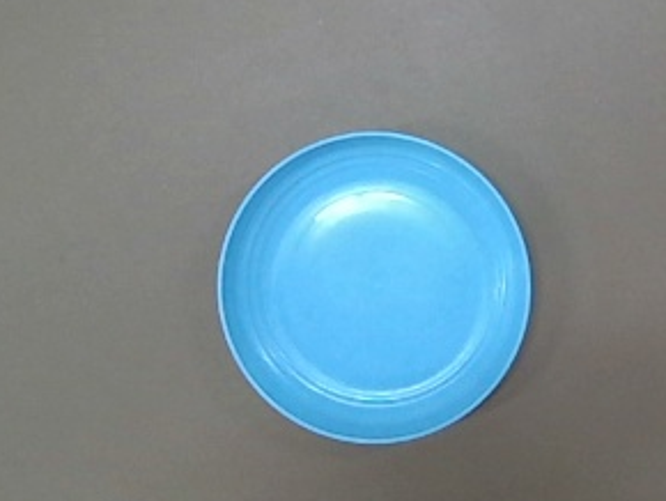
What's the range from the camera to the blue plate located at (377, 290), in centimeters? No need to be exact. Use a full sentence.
Along the camera's viewing axis, the blue plate located at (377, 290) is 59cm out.
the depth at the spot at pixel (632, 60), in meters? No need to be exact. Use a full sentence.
Seen from the camera, the spot at pixel (632, 60) lies at a depth of 0.56m.
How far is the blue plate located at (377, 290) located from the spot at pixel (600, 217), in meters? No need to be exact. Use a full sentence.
The distance separating the blue plate located at (377, 290) and the spot at pixel (600, 217) is roughly 0.15m.
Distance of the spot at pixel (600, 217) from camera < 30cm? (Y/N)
N
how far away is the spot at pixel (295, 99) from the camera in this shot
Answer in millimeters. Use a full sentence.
The range from the camera to the spot at pixel (295, 99) is 591mm.
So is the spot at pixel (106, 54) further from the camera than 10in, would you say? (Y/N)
Y
